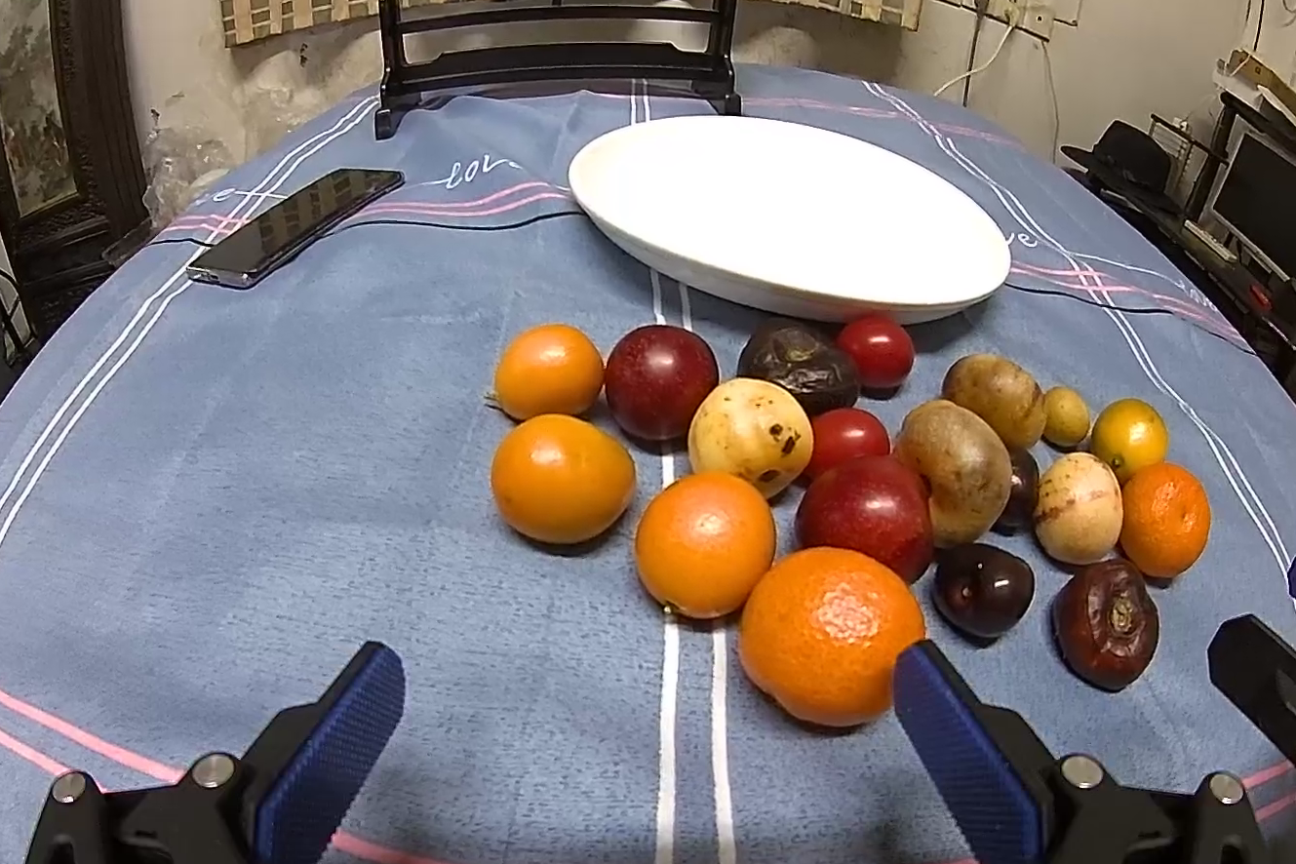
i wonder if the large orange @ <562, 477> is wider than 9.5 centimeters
no
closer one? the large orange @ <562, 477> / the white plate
the large orange
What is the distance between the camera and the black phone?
30.2 centimeters
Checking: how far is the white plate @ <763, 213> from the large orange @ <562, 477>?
25.3 centimeters
